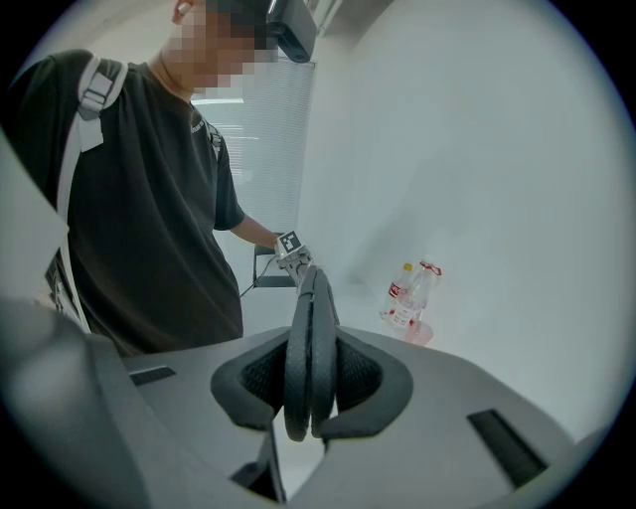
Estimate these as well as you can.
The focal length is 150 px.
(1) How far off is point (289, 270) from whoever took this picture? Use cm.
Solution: The depth is 45 cm.
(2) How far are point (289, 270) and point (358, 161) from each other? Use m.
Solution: 0.73 m or so.
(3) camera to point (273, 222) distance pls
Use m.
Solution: Maybe 1.38 m.
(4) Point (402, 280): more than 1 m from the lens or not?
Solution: No
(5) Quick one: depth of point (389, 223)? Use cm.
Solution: It's about 58 cm away.
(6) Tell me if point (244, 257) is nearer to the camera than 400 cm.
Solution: Yes
